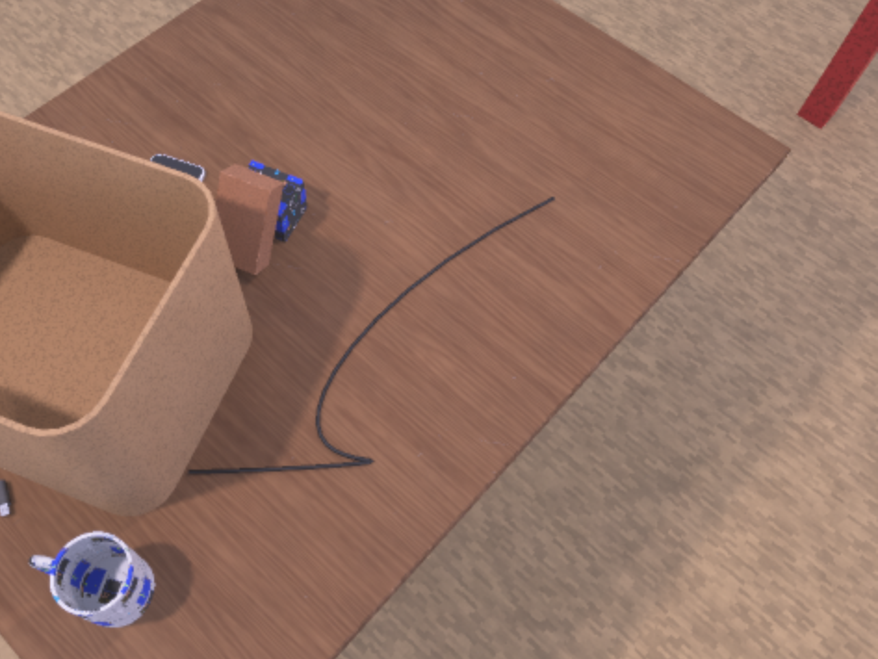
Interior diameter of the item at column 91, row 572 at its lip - 6.6 centimeters
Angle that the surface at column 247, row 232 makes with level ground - 57°
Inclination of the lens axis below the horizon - 63°
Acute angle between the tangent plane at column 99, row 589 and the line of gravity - 90°
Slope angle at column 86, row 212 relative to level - 90°
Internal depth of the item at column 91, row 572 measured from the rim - 8.2 centimeters
